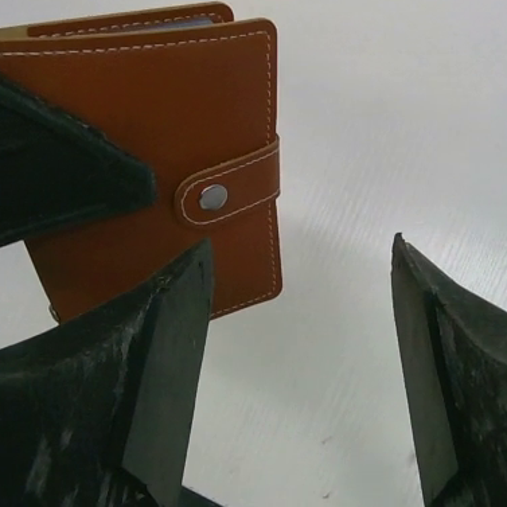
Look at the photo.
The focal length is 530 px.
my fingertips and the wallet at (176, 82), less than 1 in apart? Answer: no
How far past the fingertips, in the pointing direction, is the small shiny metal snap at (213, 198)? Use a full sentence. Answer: Measured along the approach axis, the fingertips are short of the small shiny metal snap at (213, 198) by 0.9 in.
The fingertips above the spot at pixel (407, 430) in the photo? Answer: Yes.
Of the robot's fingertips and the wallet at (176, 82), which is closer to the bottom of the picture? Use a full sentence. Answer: The robot's fingertips are closer to the bottom edge than the wallet at (176, 82).
